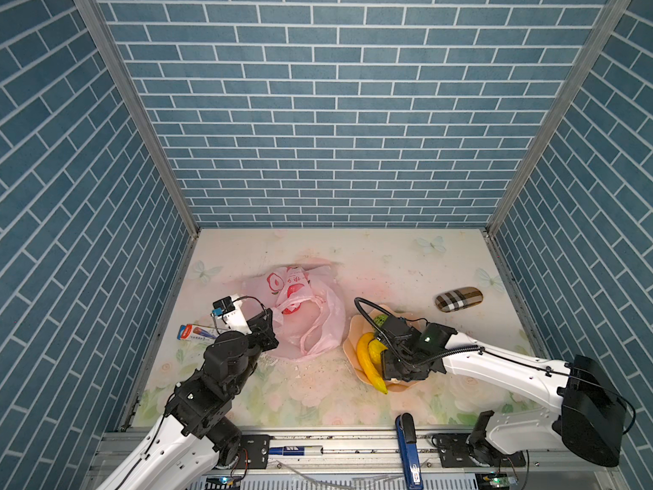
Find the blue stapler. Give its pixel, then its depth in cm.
(405, 422), 76.4 cm
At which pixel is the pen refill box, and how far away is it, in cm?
(184, 331), 94.1 cm
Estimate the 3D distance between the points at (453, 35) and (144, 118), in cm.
86.3
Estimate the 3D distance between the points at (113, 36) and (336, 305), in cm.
87.8
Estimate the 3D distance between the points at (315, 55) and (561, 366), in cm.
84.5
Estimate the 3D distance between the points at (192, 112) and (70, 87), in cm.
29.1
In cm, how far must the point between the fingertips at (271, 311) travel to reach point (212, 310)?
15.9
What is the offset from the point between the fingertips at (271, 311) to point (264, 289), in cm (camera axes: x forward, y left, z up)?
17.6, 5.5, 3.4
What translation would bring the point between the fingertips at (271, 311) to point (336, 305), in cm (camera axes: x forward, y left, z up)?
13.0, -15.6, -0.6
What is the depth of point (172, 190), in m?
1.104
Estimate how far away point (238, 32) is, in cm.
76.4
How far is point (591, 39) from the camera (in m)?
0.767
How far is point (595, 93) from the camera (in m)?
0.801
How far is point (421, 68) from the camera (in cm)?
82.5
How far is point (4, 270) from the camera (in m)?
0.539
